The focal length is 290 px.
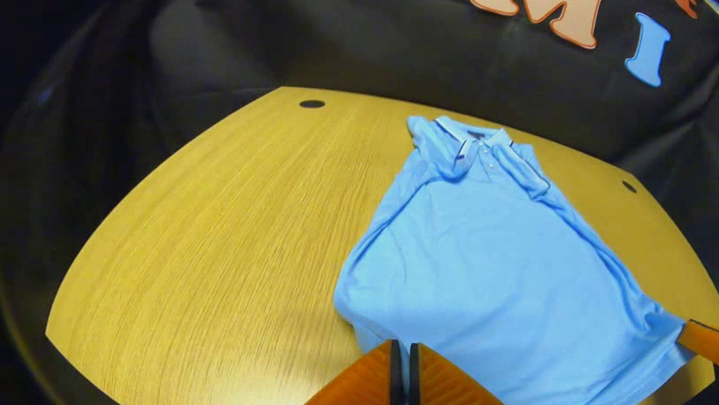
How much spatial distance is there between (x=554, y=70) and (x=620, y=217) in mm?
399

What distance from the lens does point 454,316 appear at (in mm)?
203

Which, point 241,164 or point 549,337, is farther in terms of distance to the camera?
point 241,164

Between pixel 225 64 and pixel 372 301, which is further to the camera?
pixel 225 64

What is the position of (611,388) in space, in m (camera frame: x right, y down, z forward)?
(0.214, 0.183, 0.117)

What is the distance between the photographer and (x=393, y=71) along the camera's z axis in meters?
0.58

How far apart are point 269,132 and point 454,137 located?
1.054 feet

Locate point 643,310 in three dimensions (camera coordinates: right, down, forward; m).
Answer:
(0.331, 0.138, 0.181)

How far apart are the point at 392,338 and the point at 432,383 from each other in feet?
0.33

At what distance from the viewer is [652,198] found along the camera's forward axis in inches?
18.23

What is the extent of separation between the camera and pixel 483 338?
185 mm

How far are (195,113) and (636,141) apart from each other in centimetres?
121.5

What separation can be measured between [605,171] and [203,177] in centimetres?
84.6

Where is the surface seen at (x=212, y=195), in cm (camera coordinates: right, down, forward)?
(-17.5, -1.3, 30.5)

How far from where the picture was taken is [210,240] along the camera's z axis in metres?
0.25

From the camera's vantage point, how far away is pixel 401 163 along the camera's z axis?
395mm

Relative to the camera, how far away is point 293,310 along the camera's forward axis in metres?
0.20

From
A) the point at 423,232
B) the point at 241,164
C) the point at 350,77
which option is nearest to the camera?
the point at 423,232

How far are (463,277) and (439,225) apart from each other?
75 millimetres

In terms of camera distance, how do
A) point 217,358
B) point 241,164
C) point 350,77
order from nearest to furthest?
point 217,358
point 241,164
point 350,77

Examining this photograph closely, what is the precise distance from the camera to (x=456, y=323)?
19.7 cm

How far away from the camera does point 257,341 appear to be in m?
0.18

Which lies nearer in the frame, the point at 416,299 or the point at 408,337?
the point at 408,337
